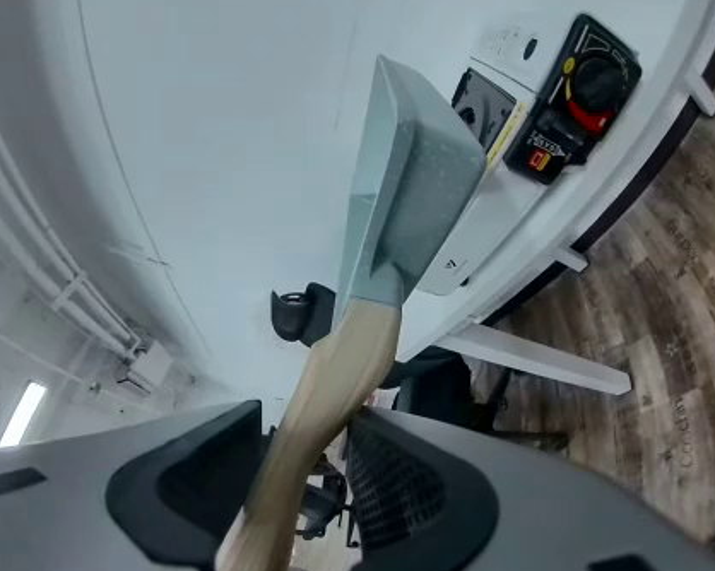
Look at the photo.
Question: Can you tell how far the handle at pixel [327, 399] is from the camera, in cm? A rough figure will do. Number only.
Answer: 9

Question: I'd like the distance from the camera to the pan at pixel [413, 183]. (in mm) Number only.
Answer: 84

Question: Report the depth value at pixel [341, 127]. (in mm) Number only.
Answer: 730

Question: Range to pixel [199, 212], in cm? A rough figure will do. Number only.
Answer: 107

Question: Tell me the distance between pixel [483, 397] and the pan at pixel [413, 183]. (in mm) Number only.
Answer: 1347

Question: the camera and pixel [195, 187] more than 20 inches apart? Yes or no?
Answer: yes

